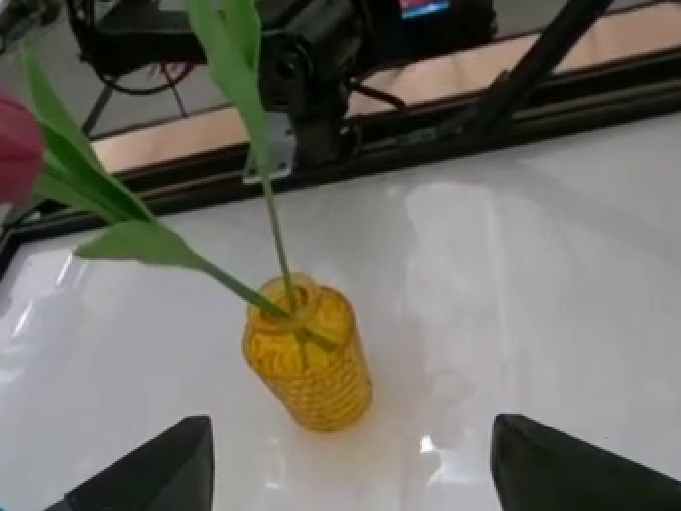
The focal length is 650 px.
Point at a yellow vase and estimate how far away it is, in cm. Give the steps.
Pixel: (315, 376)
Edges: (272, 389), (355, 324)
Size in pixels = sqrt((355 - 272)**2 + (389 - 324)**2) = 105 px
Real size ~ 6.3 cm
Distance = focal length * real size / size in pixels = 650 * 6.3 / 105 = 39.0 cm
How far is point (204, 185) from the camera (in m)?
0.66
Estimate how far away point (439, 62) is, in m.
0.68
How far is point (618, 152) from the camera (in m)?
0.51
